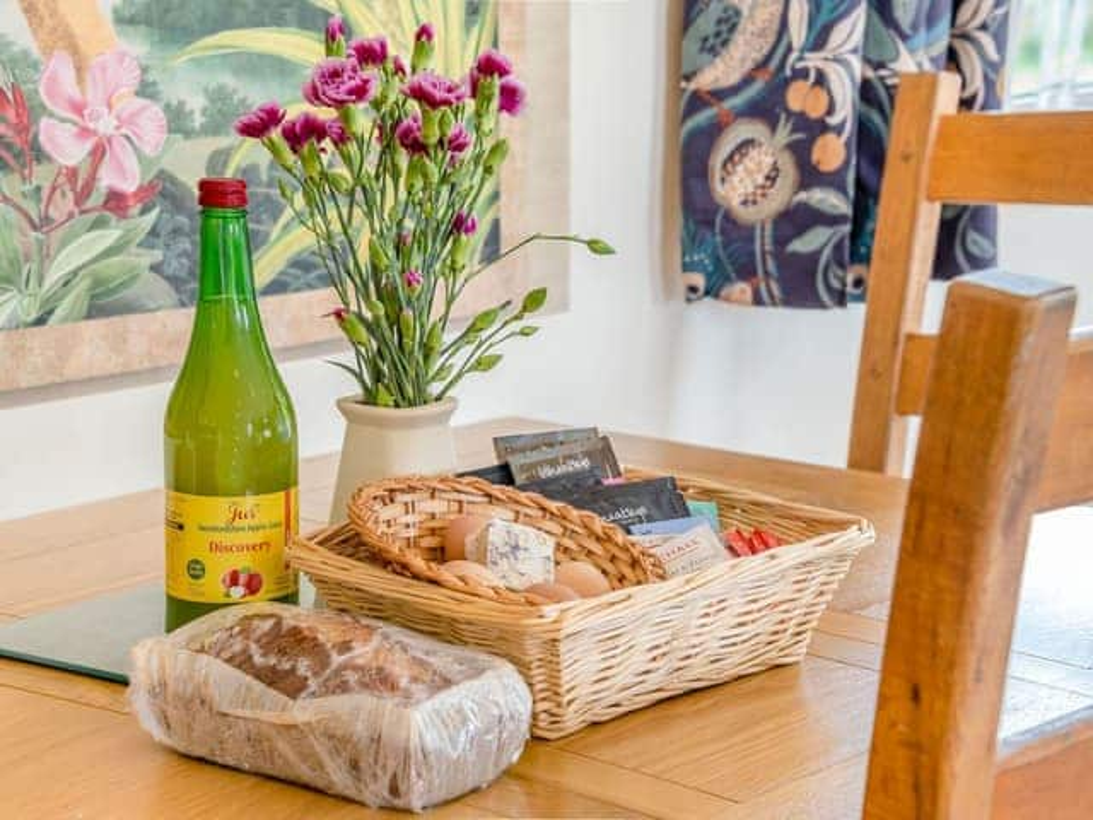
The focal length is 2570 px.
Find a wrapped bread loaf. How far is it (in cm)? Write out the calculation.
Position in the image: (332, 702)
Endpoints: (130, 675), (526, 733)
Size in pixels = sqrt((526 - 130)**2 + (733 - 675)**2) = 400 px
Physical size ~ 23.6 cm
Depth = focal length * physical size / size in pixels = 2570 * 23.6 / 400 = 151.6 cm
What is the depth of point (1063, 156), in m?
2.287
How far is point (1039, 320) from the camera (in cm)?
116.9
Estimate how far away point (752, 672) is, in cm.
172.4
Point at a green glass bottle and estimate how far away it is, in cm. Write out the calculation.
Position in the image: (229, 436)
Endpoints: (226, 180), (229, 603)
Size in pixels = sqrt((229 - 226)**2 + (603 - 180)**2) = 423 px
Physical size ~ 27.7 cm
Depth = focal length * physical size / size in pixels = 2570 * 27.7 / 423 = 168.3 cm
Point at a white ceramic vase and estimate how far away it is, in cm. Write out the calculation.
Position in the image: (391, 445)
Endpoints: (339, 468), (455, 410)
Size in pixels = sqrt((455 - 339)**2 + (468 - 410)**2) = 130 px
Physical size ~ 9.0 cm
Depth = focal length * physical size / size in pixels = 2570 * 9.0 / 130 = 177.9 cm
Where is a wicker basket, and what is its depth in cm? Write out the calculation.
Position in the image: (622, 620)
Endpoints: (330, 605), (827, 600)
Size in pixels = sqrt((827 - 330)**2 + (605 - 600)**2) = 497 px
Physical size ~ 31.5 cm
Depth = focal length * physical size / size in pixels = 2570 * 31.5 / 497 = 162.9 cm
